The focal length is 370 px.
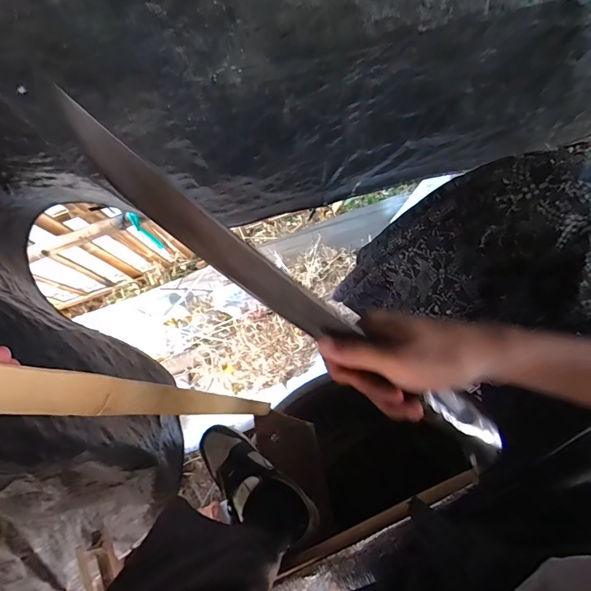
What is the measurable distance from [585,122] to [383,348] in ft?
2.317

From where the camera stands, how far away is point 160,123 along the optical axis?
0.430 m

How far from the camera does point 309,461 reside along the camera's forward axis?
2.259 feet

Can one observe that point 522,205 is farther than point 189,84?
No

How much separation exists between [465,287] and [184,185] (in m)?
0.406

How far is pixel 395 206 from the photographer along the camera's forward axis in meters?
1.152

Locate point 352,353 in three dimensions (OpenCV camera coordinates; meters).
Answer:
(0.038, 0.039, 0.252)

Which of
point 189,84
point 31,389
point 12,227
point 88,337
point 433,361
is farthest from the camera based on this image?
point 12,227

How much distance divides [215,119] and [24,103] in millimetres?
204

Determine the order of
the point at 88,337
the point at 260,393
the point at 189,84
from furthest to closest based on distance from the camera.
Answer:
the point at 260,393, the point at 88,337, the point at 189,84

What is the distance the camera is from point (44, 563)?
2.611 feet

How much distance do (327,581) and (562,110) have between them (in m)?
0.787

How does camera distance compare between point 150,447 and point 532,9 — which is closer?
point 532,9

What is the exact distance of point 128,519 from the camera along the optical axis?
2.537 ft

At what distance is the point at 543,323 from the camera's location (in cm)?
32.9

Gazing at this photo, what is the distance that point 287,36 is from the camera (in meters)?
0.393

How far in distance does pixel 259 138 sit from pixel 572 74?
44.7 cm

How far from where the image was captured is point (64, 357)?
50.9 cm

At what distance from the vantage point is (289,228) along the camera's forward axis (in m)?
1.309

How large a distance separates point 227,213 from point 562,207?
0.510 m

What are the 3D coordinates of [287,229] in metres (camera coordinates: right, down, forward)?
(-0.030, -0.233, 1.311)

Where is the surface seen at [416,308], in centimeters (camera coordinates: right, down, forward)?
(15.3, 1.7, 47.6)

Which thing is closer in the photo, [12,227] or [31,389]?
[31,389]
